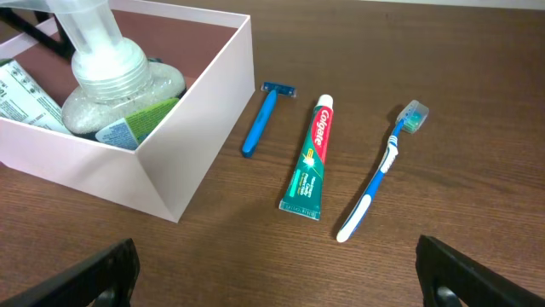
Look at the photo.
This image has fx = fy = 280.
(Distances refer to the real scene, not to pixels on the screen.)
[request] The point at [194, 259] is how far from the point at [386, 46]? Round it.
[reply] 0.39 metres
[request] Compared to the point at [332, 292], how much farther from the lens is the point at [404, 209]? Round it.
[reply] 0.04 metres
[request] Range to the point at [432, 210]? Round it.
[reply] 0.24 metres
